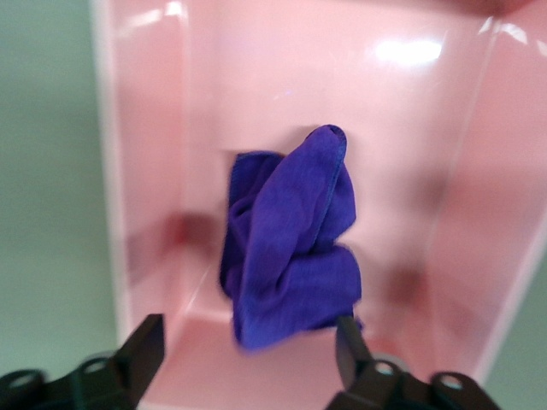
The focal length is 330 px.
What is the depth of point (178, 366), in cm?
27.4
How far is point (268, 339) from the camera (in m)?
0.25
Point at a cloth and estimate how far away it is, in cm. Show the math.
Position in the image: (291, 248)
Edges: (280, 155), (294, 334)
Span in the image = √((294 - 280)² + (334 - 155)²) = 180 px
Physical span ≈ 14.6 cm
Depth = focal length · physical span / span in the image = 330 · 14.6 / 180 = 26.8 cm
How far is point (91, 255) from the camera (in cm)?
31.2
